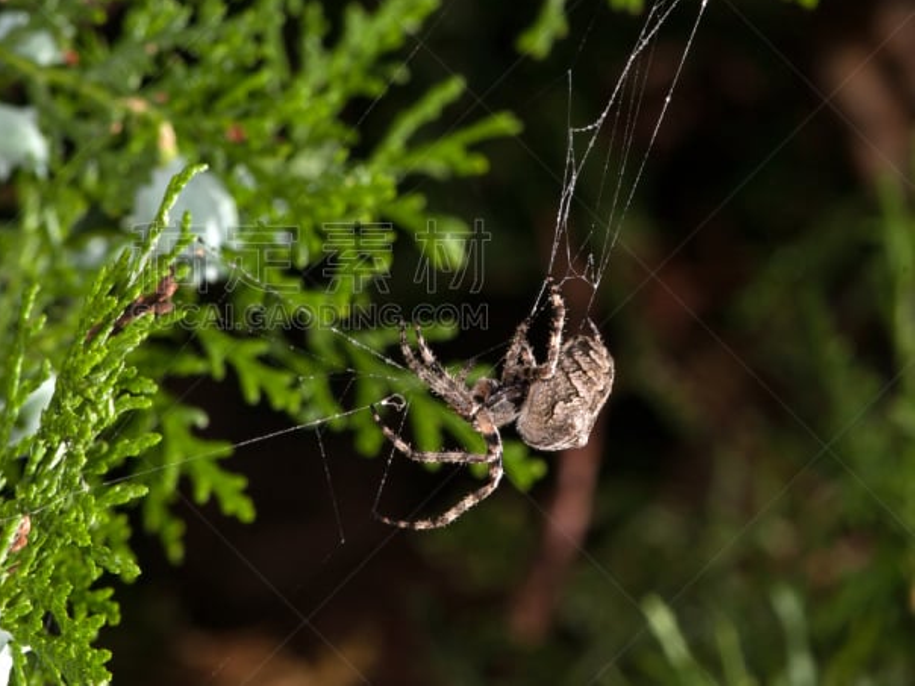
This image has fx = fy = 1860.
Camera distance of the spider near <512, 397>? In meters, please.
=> 0.187 meters.
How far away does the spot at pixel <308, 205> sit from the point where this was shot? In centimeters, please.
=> 19.2 centimeters.
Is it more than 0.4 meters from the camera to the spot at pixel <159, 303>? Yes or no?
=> No.
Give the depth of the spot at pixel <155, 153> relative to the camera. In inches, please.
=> 7.7 inches.
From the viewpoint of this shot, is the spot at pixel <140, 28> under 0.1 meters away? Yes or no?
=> No.
